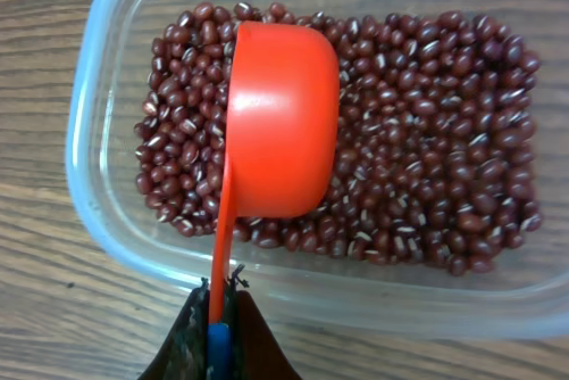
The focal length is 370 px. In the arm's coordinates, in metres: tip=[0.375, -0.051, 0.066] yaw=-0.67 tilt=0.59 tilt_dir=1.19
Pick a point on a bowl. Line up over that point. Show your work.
Bowl: at (529, 300)
Going straight down, the gripper lands at: (260, 272)
Offset right in the picture ~ 0.105 m
Offset up in the picture ~ -0.007 m
Picture right, in the arm's axes = (cos(yaw), sin(yaw)) = (cos(-0.67), sin(-0.67)) = (0.784, -0.621)
Picture up, in the arm's axes = (-sin(yaw), cos(yaw)) = (0.621, 0.784)
Move = offset right * picture right + offset up * picture up = 0.105 * (0.784, -0.621) + (-0.007) * (0.621, 0.784) = (0.078, -0.071) m
New position = tip + move = (0.375, -0.051) + (0.078, -0.071) = (0.453, -0.122) m
Length of the move = sqrt(0.078**2 + (-0.071)**2) = 0.105 m
Already lined up (within 0.02 m)? 0.105 >= 0.02, so no
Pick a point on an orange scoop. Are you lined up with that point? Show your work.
Orange scoop: at (284, 74)
Going straight down, the gripper lands at: (260, 272)
Offset right in the picture ~ 0.014 m
Offset up in the picture ~ 0.061 m
Picture right, in the arm's axes = (cos(yaw), sin(yaw)) = (cos(-0.67), sin(-0.67)) = (0.784, -0.621)
Picture up, in the arm's axes = (-sin(yaw), cos(yaw)) = (0.621, 0.784)
Move = offset right * picture right + offset up * picture up = 0.014 * (0.784, -0.621) + 0.061 * (0.621, 0.784) = (0.049, 0.039) m
New position = tip + move = (0.375, -0.051) + (0.049, 0.039) = (0.424, -0.012) m
Length of the move = sqrt(0.049**2 + 0.039**2) = 0.063 m
Lined up (within 0.02 m)? 0.063 >= 0.02, so no
